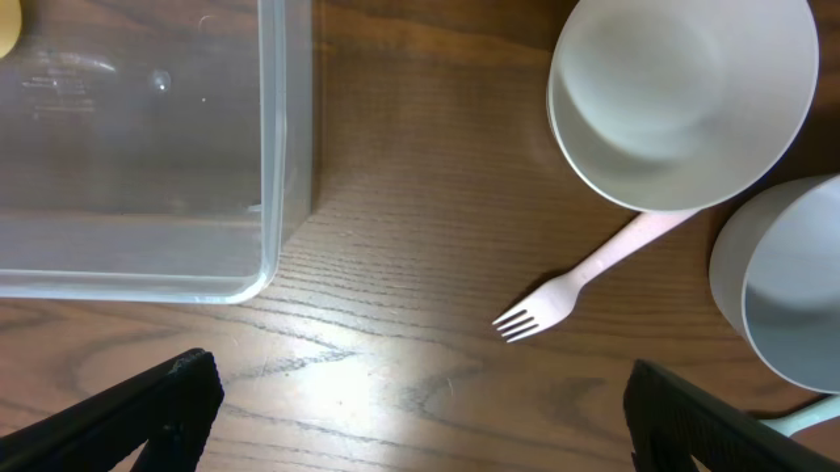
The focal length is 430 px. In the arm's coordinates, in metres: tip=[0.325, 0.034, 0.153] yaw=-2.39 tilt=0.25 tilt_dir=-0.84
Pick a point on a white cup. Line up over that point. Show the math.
White cup: at (775, 266)
Where the gripper would land: (416, 243)
Offset right in the image ≈ 0.218 m
Offset up in the image ≈ -0.012 m
Image right, in the arm's axes = (cos(yaw), sin(yaw)) = (cos(-2.39), sin(-2.39)) = (-0.731, -0.683)
Image up, in the arm's axes = (-sin(yaw), cos(yaw)) = (0.683, -0.731)
Move = offset right · image right + offset up · image up = 0.218 · (-0.731, -0.683) + (-0.012) · (0.683, -0.731) = (-0.168, -0.140) m
Target = tip + move = (0.325, 0.034) + (-0.168, -0.140) = (0.157, -0.106) m
Length of the move = √((-0.168)² + (-0.140)²) = 0.219 m
Lined up already (within 0.02 m)? 0.219 ≥ 0.02, so no
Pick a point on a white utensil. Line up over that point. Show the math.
White utensil: at (546, 306)
Where the gripper would land: (416, 243)
Offset right in the image ≈ 0.078 m
Offset up in the image ≈ -0.036 m
Image right, in the arm's axes = (cos(yaw), sin(yaw)) = (cos(-2.39), sin(-2.39)) = (-0.731, -0.683)
Image up, in the arm's axes = (-sin(yaw), cos(yaw)) = (0.683, -0.731)
Move = offset right · image right + offset up · image up = 0.078 · (-0.731, -0.683) + (-0.036) · (0.683, -0.731) = (-0.082, -0.027) m
Target = tip + move = (0.325, 0.034) + (-0.082, -0.027) = (0.243, 0.007) m
Length of the move = √((-0.082)² + (-0.027)²) = 0.086 m
Lined up already (within 0.02 m)? 0.086 ≥ 0.02, so no
